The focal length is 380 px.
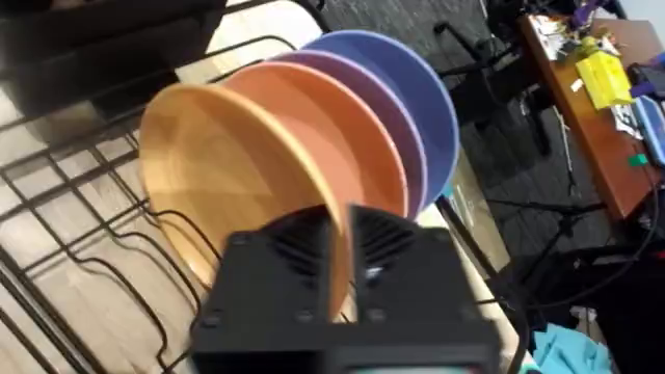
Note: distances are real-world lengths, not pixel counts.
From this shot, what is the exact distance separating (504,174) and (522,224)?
0.262m

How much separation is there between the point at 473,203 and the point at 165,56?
1492 millimetres

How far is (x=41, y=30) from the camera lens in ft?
0.640

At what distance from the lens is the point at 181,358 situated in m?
0.282

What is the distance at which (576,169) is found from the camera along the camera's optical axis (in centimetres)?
233.9

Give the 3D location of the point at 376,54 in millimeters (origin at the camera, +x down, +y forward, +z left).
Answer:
(-99, 296, -31)

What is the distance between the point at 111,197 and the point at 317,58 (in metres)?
0.191

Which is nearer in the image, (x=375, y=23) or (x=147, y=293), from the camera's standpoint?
(x=147, y=293)

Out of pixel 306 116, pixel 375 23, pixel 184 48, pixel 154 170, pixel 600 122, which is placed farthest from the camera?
pixel 375 23

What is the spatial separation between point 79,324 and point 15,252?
0.063 meters

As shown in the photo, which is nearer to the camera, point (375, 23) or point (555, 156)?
point (375, 23)

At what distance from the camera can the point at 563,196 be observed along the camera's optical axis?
2.179 m

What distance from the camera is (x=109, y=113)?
0.283 metres

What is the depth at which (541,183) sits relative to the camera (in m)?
2.080

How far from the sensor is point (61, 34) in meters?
0.205

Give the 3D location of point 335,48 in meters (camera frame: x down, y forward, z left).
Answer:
(-0.106, 0.302, 0.001)

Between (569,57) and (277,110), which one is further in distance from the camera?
(569,57)

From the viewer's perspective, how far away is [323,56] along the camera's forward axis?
0.254 metres

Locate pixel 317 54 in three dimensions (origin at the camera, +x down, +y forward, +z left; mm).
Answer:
(-85, 255, 13)

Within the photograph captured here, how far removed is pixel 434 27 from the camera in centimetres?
191.3

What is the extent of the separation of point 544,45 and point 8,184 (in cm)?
129.1

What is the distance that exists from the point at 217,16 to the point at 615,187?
1.210m

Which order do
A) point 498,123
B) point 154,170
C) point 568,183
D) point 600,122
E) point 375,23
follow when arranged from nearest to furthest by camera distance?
point 154,170 < point 600,122 < point 375,23 < point 498,123 < point 568,183
